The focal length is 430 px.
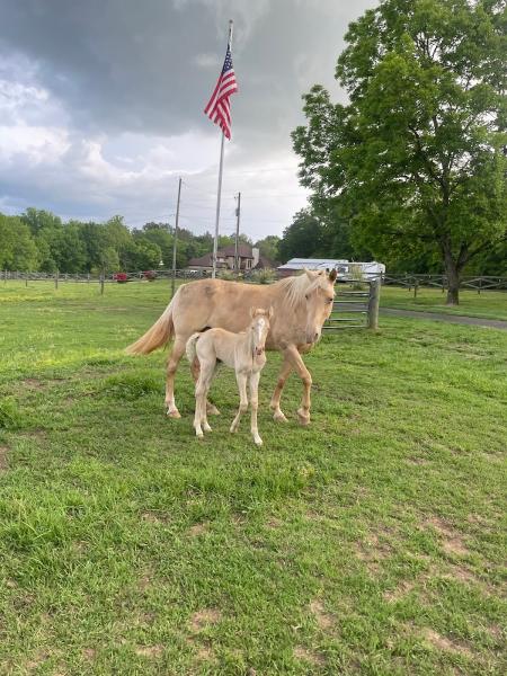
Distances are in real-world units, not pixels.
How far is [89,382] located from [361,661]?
5.34 metres

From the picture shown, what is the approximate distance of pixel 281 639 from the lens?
2.11m

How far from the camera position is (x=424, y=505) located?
11.2 ft

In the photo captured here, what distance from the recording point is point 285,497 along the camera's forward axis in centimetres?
342

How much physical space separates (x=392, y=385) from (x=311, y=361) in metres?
2.03

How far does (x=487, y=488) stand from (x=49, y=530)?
11.4ft

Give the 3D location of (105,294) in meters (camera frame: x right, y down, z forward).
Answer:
(-10.40, -3.05, 30.25)

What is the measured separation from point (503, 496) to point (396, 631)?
78.0 inches

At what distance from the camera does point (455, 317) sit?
1636 cm

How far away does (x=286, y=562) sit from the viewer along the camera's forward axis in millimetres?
2664

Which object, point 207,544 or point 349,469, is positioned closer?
point 207,544

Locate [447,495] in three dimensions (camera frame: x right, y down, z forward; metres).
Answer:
(1.62, 1.31, 3.60)

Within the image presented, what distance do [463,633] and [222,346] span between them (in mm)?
3134

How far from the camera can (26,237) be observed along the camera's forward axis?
247 feet

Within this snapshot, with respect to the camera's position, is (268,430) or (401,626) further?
(268,430)

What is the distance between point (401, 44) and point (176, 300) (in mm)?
20130

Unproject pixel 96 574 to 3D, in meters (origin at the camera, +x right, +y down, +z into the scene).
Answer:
(-0.91, 1.36, 2.48)

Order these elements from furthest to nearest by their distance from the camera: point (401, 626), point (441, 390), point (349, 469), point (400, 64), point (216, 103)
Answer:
point (400, 64)
point (216, 103)
point (441, 390)
point (349, 469)
point (401, 626)

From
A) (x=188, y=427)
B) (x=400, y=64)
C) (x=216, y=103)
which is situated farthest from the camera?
(x=400, y=64)

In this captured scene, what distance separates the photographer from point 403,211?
21.3 meters

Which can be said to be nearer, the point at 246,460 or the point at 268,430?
the point at 246,460

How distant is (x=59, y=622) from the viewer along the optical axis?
7.06 feet

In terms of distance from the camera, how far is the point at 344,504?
3.39m
